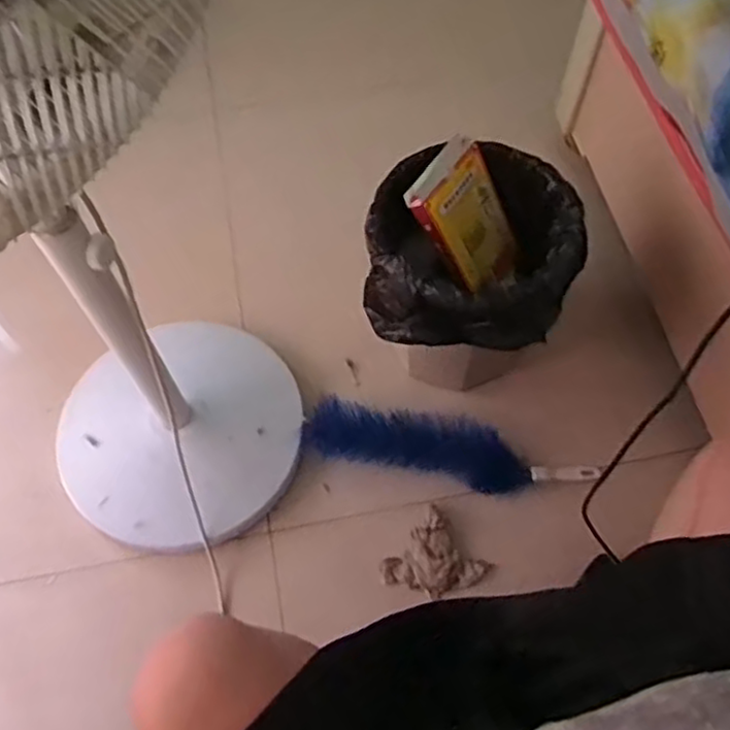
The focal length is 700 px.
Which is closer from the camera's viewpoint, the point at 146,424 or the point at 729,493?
the point at 729,493

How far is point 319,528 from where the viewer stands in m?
0.974

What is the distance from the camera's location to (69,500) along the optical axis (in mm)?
978

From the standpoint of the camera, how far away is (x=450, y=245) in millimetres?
910

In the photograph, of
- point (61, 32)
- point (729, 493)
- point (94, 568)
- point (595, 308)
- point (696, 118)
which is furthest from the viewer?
point (595, 308)

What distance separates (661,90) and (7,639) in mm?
1039

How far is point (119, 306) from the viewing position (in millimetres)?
705

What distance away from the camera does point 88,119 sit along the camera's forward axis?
0.373 m

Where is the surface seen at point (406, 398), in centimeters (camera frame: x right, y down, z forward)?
(6.5, 5.2, 109.0)

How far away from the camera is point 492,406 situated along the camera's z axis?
3.488ft

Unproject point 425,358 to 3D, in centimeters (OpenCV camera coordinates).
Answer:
(9.3, -1.0, 108.3)

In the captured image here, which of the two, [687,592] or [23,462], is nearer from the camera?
[687,592]

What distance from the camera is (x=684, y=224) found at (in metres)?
1.095

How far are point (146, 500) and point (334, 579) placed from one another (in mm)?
275

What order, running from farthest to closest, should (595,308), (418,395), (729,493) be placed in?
(595,308)
(418,395)
(729,493)

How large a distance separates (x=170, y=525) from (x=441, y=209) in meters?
0.543

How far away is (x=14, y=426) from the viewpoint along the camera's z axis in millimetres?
1055

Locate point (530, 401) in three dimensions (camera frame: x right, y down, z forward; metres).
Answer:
(0.246, 0.054, 1.046)

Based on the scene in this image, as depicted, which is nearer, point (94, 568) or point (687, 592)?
point (687, 592)

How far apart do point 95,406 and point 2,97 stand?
2.390 feet

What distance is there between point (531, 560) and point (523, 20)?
1217 mm

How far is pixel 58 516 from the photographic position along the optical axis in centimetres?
97.7

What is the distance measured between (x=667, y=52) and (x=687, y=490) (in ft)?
1.568
